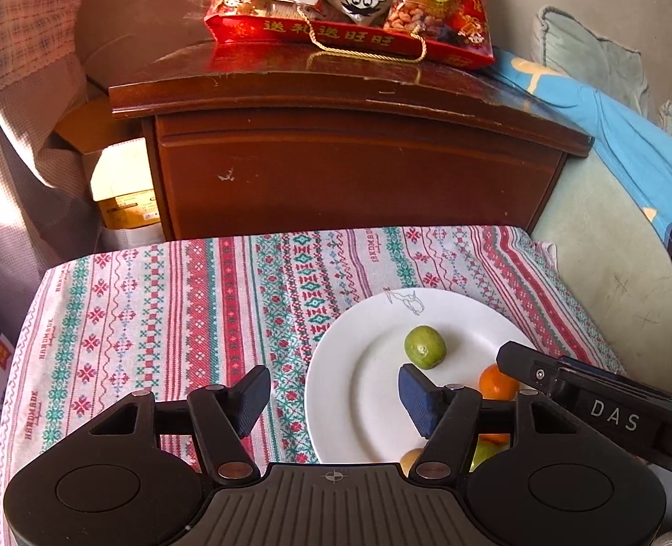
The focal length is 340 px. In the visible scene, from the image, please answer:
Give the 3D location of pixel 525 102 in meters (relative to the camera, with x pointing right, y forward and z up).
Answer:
(0.215, 0.308, 0.198)

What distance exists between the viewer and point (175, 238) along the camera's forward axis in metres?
0.325

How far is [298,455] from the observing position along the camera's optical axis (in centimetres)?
19.2

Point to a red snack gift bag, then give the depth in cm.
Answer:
(352, 13), 34.5 cm

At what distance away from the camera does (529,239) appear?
0.388m

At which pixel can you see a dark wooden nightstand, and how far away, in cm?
(348,159), 29.4 cm

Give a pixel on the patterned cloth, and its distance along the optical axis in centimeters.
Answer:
[176,322], 25.0 centimeters

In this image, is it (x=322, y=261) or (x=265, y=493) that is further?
(x=322, y=261)

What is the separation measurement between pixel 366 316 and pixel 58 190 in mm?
413

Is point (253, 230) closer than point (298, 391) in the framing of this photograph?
No

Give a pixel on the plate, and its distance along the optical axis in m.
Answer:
[357, 384], 0.227 m

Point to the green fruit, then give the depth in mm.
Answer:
[424, 346], 229 mm

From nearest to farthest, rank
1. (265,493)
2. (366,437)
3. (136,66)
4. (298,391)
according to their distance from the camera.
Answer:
(265,493) < (366,437) < (298,391) < (136,66)

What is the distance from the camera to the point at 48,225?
1.089ft

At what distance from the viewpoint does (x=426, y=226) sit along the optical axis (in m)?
0.366

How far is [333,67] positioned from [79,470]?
30.3 centimetres

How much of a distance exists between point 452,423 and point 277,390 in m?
0.167

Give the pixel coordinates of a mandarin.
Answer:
(498, 381)

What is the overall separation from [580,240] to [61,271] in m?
0.574

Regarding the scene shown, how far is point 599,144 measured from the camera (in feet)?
0.938

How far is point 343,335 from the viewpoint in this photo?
9.74 inches

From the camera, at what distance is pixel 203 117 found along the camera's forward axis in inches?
9.40

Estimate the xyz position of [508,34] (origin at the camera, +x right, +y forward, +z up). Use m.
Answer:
(0.349, 0.494, 0.492)
